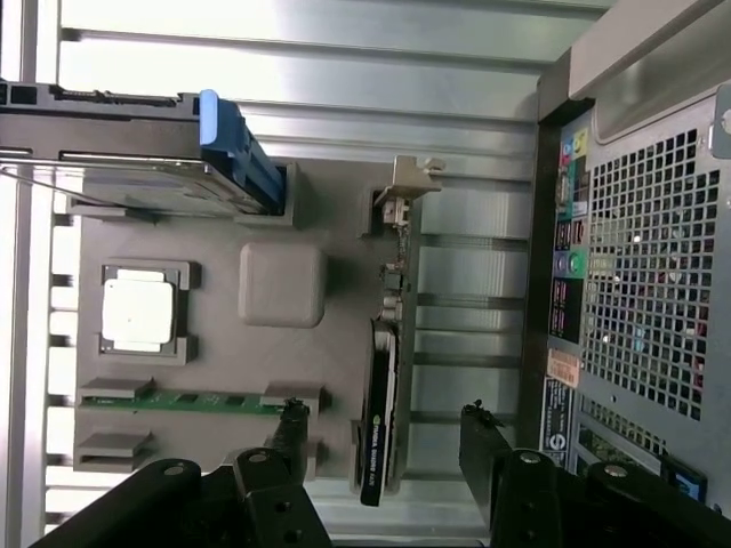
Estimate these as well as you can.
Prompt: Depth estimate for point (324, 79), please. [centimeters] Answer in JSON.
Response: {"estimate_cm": 29.6}

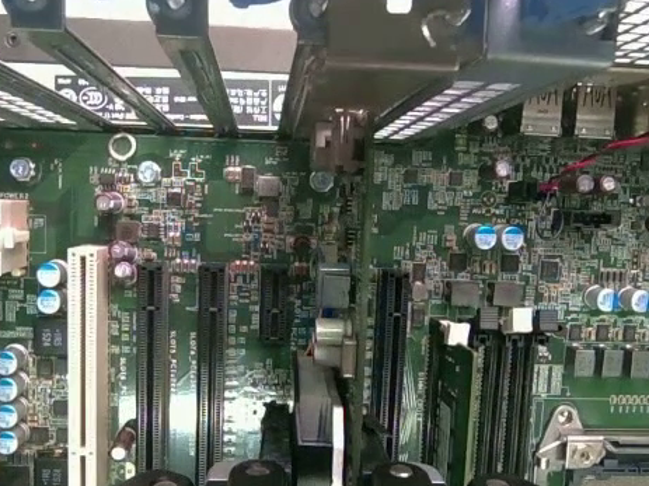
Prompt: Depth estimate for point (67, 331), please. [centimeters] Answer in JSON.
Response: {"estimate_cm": 17.9}

